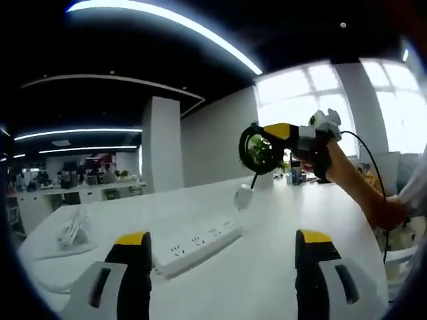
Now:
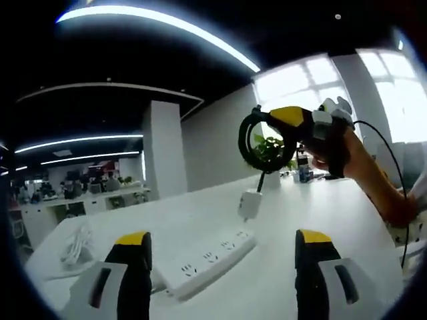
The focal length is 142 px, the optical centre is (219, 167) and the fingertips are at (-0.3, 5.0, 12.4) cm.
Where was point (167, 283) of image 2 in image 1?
[156, 262]
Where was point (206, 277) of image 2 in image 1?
[194, 258]
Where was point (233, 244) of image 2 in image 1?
[219, 231]
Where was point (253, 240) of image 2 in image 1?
[239, 229]
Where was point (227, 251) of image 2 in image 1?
[214, 237]
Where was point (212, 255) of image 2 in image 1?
[199, 239]
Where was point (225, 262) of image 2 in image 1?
[212, 246]
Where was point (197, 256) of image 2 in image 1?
[186, 238]
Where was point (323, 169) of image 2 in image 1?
[311, 172]
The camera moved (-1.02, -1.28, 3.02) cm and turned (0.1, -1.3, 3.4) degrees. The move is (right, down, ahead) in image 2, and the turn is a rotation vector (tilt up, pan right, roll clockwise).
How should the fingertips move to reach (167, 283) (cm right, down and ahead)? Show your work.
Same point in image 1: (156, 262)
Lens distortion: too large to triangulate
Estimated depth ~ 13.7 cm
Right of the camera ~ -7.4 cm
Down from the camera ~ 16.2 cm
Offset = (right, down, depth) - fingertips = (-7.4, 16.2, 13.7) - (-0.3, 5.0, 12.4) = (-7.1, 11.2, 1.3) cm
Would closing now pinch that exact spot? no
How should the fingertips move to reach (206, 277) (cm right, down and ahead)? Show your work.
Same point in image 1: (194, 258)
Lens distortion: too large to triangulate
Estimated depth ~ 16.4 cm
Right of the camera ~ -2.0 cm
Down from the camera ~ 16.5 cm
Offset = (right, down, depth) - fingertips = (-2.0, 16.5, 16.4) - (-0.3, 5.0, 12.4) = (-1.7, 11.5, 4.0) cm
Would closing now pinch that exact spot? no
